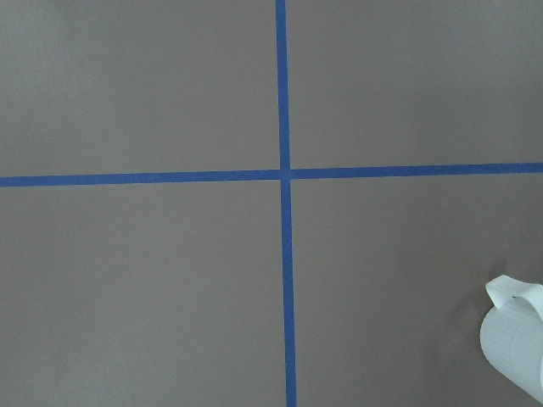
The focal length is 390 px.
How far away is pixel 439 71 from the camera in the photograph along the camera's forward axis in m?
0.394

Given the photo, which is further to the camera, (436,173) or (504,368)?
(436,173)

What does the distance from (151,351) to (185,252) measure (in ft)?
0.336

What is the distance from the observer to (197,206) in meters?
0.392

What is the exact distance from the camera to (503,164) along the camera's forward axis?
390mm

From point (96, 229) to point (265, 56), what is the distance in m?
0.242

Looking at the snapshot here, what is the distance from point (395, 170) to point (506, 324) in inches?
6.68

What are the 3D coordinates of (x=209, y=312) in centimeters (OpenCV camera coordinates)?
(-6.1, 10.5, 38.7)

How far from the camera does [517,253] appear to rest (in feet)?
1.267

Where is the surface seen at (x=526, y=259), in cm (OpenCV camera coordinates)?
(25.0, 5.2, 38.6)

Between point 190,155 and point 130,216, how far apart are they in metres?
0.085

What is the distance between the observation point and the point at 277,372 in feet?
1.262

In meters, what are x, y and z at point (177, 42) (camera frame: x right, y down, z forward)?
(-0.095, -0.164, 0.397)

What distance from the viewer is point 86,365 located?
15.23 inches

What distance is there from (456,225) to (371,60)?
0.185 meters

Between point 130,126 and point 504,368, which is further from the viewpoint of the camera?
point 130,126

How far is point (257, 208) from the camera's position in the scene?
0.391m

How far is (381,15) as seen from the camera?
0.397 metres

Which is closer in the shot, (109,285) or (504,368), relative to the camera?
(504,368)

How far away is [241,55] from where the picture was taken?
0.396 meters

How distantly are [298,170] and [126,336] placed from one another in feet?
0.771
